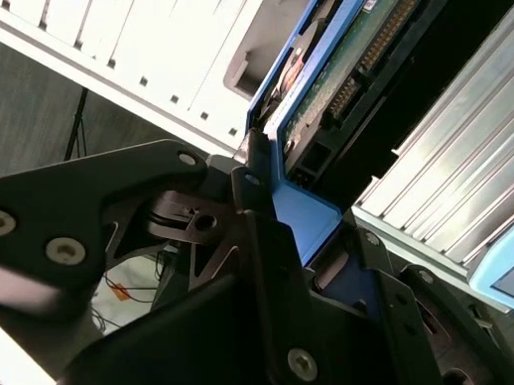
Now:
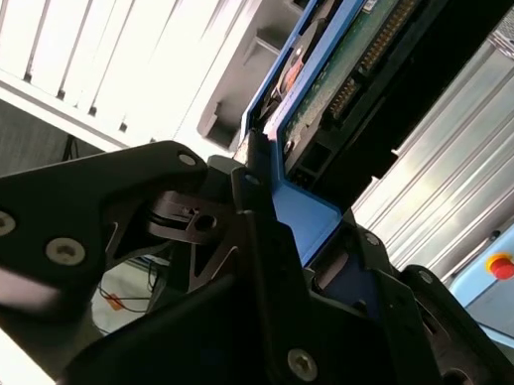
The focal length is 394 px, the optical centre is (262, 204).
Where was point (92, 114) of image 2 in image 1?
[111, 66]
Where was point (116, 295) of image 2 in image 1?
[122, 284]
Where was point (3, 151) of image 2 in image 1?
[7, 136]
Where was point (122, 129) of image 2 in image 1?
[142, 83]
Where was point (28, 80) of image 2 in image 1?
[43, 28]
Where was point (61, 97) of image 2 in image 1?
[78, 47]
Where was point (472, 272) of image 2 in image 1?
[510, 239]
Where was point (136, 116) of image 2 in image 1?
[157, 72]
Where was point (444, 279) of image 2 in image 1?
[475, 252]
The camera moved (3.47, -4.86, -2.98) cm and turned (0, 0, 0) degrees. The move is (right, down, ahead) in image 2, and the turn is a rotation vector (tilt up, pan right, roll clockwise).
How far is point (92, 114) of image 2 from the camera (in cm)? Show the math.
Match in image 1: (111, 66)
Lens distortion: small
Corrected for the turn = (111, 66) rotated by (0, 0, 0) degrees = (111, 66)
Shift in y = 66 - 114 = -48 px
Pixels from centre = 66 - 204 = -138 px
Depth = (focal length × move down - pixels from centre × move ahead) / shift = (394 × (-4.86) - (-138) × (-2.98)) / (-48) = (-1914.84 - 411.24) / (-48) = -2326.08 / (-48) = 48.5 cm
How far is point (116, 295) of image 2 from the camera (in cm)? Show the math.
Match in image 1: (122, 284)
Lens distortion: small
Corrected for the turn = (122, 284) rotated by (0, 0, 0) degrees = (122, 284)
Shift in y = 284 - 295 = -11 px
Pixels from centre = 284 - 204 = 80 px
Depth = (focal length × move down - pixels from centre × move ahead) / shift = (394 × (-4.86) - 80 × (-2.98)) / (-11) = (-1914.84 - (-238.4)) / (-11) = -1676.44 / (-11) = 152.4 cm
